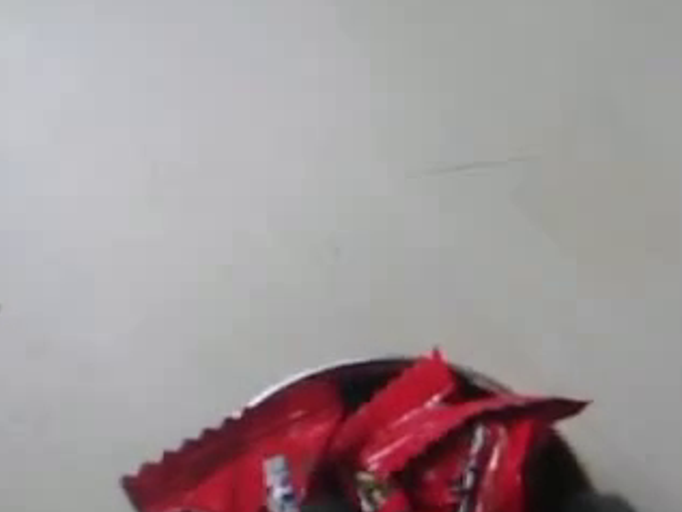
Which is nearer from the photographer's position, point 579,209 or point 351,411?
point 351,411

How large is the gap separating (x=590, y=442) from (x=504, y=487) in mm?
91

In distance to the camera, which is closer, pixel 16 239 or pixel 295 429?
pixel 295 429

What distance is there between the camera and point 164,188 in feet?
0.835

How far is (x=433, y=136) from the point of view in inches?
9.65

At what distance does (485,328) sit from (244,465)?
9.8 cm

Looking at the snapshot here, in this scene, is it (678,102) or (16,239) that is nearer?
(678,102)

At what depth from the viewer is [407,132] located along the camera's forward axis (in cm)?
24.7

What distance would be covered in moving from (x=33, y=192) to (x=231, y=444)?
0.437ft

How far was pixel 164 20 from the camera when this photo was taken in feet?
0.872

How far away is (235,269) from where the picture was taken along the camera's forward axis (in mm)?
246

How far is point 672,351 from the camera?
0.222 metres

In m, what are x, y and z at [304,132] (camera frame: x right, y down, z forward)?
(-0.008, -0.029, 0.252)

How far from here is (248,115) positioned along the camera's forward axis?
255 mm

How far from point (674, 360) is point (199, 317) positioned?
0.348ft

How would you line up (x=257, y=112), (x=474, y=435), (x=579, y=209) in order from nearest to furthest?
1. (x=474, y=435)
2. (x=579, y=209)
3. (x=257, y=112)

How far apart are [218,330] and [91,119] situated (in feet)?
0.201

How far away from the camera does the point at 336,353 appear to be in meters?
0.236

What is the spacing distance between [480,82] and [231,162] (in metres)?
0.061

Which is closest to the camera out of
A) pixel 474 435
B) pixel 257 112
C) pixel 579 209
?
pixel 474 435

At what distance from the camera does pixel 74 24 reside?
270 mm

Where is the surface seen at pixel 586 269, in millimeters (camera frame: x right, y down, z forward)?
(54, 3, 230)

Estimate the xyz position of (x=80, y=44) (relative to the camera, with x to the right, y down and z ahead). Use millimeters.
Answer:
(-62, -51, 268)
